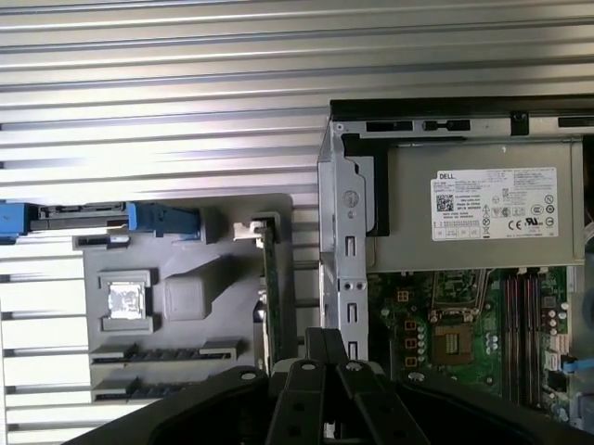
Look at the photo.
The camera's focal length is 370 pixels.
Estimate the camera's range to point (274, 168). About 0.378 m
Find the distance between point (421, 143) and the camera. About 0.220 m
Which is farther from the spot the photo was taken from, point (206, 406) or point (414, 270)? Point (414, 270)
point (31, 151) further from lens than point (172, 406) Yes
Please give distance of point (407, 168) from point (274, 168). About 0.183 m
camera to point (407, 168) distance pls About 0.222 m
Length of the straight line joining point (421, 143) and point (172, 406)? About 0.192 m
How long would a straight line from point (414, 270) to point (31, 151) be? About 0.400 m
